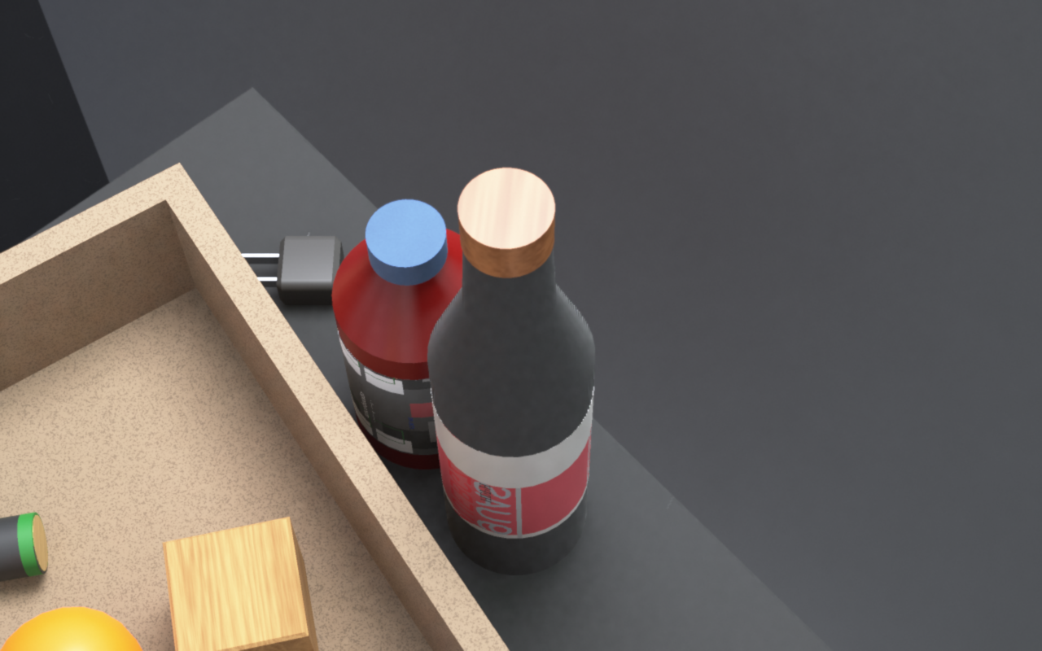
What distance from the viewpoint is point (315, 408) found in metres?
0.660

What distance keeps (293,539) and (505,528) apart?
83mm

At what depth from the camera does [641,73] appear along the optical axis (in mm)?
1782

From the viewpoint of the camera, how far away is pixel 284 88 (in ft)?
5.831

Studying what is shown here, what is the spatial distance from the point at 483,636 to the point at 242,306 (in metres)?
0.172

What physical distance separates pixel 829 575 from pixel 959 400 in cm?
22.3

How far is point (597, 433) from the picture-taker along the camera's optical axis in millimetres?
737

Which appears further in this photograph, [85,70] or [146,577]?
[85,70]

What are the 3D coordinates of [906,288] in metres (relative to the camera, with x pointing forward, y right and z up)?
(1.646, 0.378, 0.036)

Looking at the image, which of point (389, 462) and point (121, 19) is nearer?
point (389, 462)

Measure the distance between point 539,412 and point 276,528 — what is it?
0.137 meters

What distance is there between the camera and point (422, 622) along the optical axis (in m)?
0.671

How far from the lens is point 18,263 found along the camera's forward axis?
2.282 ft

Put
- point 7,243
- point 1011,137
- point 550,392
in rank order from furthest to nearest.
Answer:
point 1011,137 > point 7,243 > point 550,392

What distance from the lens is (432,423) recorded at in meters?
0.691

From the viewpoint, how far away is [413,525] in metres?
0.635

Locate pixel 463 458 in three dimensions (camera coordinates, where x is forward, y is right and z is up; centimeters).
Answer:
(61.9, -2.1, -4.9)
